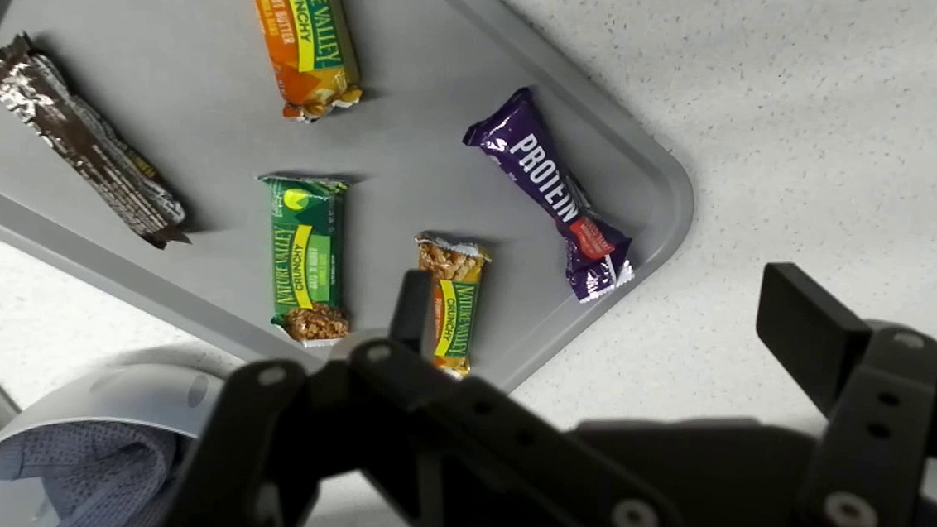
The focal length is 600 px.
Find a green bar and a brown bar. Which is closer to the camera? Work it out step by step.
Green bar: at (307, 254), depth ~ 38.3 cm
Brown bar: at (85, 141), depth ~ 32.9 cm
Compare the depths: 32.9 < 38.3
Answer: brown bar
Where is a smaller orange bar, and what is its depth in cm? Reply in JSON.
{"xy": [455, 319], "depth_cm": 41.4}
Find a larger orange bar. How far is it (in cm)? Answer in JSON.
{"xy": [301, 21], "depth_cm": 30.5}
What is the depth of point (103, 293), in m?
0.42
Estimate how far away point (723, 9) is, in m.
0.34
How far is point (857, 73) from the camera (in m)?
0.37
